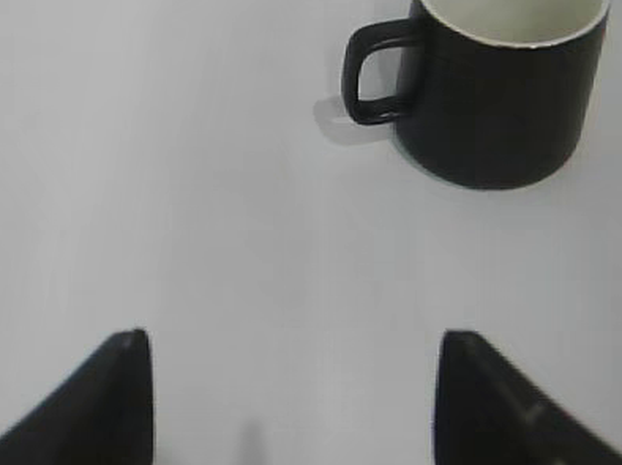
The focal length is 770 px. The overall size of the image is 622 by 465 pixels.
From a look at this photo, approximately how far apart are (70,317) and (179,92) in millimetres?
143

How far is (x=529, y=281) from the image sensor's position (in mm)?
334

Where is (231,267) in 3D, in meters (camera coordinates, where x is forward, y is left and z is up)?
(0.338, 0.035, -0.015)

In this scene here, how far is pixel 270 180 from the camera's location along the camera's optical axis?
36.9cm

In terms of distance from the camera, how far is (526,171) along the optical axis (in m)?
0.355

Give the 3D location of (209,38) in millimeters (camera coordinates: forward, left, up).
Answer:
(437, 58, 111)

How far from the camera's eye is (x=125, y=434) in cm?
10.3

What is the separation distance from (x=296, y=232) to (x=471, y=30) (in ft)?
0.425

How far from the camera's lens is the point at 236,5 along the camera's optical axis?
455mm

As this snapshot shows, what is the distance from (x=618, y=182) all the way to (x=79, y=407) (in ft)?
1.069

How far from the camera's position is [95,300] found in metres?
0.328

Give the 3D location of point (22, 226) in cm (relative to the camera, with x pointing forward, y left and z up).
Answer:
(35.2, 13.2, 0.3)

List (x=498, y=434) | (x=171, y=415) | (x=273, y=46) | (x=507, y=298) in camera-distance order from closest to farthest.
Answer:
(x=498, y=434) < (x=171, y=415) < (x=507, y=298) < (x=273, y=46)

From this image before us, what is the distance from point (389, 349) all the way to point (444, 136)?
99 millimetres

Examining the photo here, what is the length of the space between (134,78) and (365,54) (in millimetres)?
144

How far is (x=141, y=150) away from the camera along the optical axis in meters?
0.382

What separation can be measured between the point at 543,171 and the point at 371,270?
9.5 cm

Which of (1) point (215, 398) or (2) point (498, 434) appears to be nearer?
(2) point (498, 434)

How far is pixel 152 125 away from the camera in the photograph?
1.288ft

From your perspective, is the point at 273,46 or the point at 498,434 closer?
the point at 498,434

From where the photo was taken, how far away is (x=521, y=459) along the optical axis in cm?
8.6

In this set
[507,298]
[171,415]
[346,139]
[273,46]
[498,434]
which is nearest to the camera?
[498,434]
